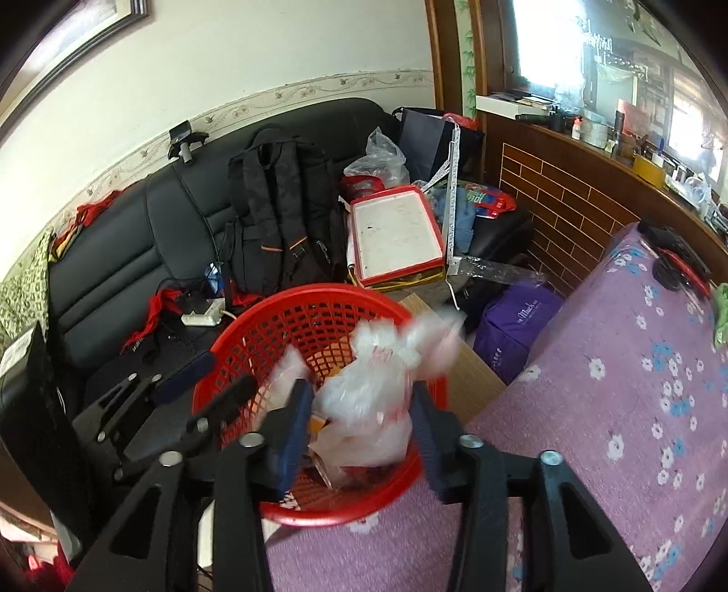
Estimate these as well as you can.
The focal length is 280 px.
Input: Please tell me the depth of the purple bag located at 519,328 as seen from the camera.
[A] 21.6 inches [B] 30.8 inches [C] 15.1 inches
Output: [B]
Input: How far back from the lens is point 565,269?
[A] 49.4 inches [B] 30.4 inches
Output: [B]
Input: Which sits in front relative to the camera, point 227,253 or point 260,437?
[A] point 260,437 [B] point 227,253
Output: [A]
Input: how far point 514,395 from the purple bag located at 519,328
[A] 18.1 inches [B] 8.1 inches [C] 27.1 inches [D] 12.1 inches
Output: [C]
